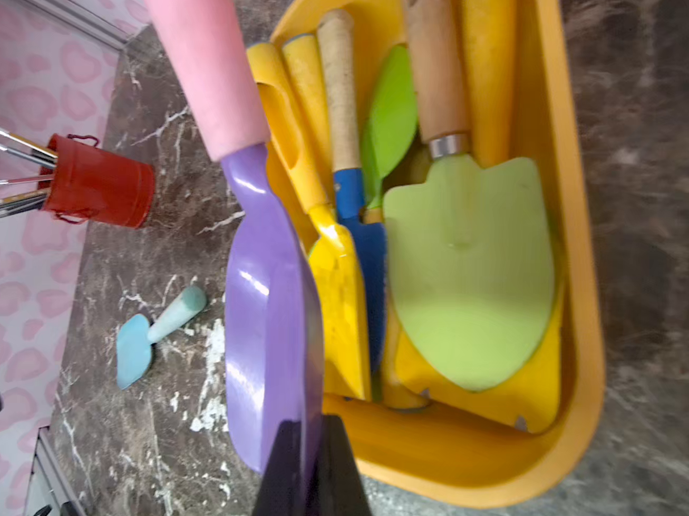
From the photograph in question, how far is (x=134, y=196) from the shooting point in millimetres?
437

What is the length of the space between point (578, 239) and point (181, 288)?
0.368 m

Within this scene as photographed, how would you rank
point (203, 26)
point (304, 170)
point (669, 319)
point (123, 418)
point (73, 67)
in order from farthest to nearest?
point (73, 67) → point (123, 418) → point (304, 170) → point (669, 319) → point (203, 26)

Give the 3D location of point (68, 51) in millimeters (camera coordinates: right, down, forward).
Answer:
(-528, -369, 597)

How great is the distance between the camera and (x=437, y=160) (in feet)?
0.600

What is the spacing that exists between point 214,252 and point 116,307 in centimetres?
24.5

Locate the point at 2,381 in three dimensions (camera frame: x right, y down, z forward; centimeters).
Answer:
(-61.6, 20.9, 57.2)

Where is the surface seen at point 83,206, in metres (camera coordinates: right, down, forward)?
(-0.326, -0.060, 0.400)

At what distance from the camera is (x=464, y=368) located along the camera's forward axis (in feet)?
0.565

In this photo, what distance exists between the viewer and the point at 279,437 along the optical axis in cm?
8.7

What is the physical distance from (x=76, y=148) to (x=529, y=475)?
50.3cm

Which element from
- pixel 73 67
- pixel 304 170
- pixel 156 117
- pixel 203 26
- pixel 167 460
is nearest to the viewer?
pixel 203 26

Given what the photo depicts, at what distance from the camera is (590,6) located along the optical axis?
0.185 m

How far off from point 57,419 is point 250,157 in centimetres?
73.7

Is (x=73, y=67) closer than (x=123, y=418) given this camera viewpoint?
No

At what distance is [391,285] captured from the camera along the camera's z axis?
7.48 inches

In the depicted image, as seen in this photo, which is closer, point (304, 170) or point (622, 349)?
point (622, 349)

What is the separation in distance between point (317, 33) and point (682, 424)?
240mm

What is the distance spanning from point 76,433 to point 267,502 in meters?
0.633

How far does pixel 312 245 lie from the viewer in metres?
0.240

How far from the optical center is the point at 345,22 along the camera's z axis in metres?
0.202

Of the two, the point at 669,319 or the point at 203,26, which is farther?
the point at 669,319

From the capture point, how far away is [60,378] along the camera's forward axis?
591 millimetres
